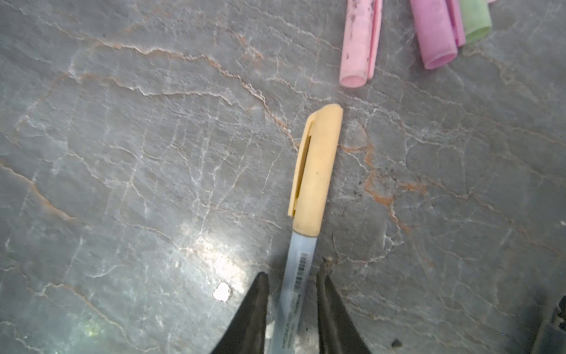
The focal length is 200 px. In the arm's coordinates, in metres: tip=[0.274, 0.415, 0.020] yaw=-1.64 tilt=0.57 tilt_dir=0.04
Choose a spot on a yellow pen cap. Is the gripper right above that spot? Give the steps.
Yellow pen cap: at (316, 165)
Spot straight below the gripper: (289, 283)
Error right in the picture ≈ 0.013 m
Error up in the picture ≈ 0.053 m
Picture right, in the arm's axes = (cos(yaw), sin(yaw)) = (cos(-1.64), sin(-1.64)) = (-0.069, -0.998)
Picture up, in the arm's axes = (-sin(yaw), cos(yaw)) = (0.998, -0.069)
Move = error right * picture right + error up * picture up = 0.013 * (-0.069, -0.998) + 0.053 * (0.998, -0.069) = (0.052, -0.017) m
New position = tip + move = (0.274, 0.415) + (0.052, -0.017) = (0.326, 0.398) m
Length of the move = sqrt(0.052^2 + (-0.017)^2) = 0.055 m
Lined up (within 0.02 m)? 0.055 >= 0.02, so no
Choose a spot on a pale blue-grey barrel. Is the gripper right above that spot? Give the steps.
Pale blue-grey barrel: at (302, 260)
Spot straight below the gripper: (289, 283)
Error right in the picture ≈ 0.006 m
Error up in the picture ≈ 0.011 m
Picture right, in the arm's axes = (cos(yaw), sin(yaw)) = (cos(-1.64), sin(-1.64)) = (-0.069, -0.998)
Picture up, in the arm's axes = (-sin(yaw), cos(yaw)) = (0.998, -0.069)
Move = error right * picture right + error up * picture up = 0.006 * (-0.069, -0.998) + 0.011 * (0.998, -0.069) = (0.011, -0.007) m
New position = tip + move = (0.274, 0.415) + (0.011, -0.007) = (0.285, 0.408) m
Length of the move = sqrt(0.011^2 + (-0.007)^2) = 0.013 m
Lined up (within 0.02 m)? 0.013 < 0.02, so yes
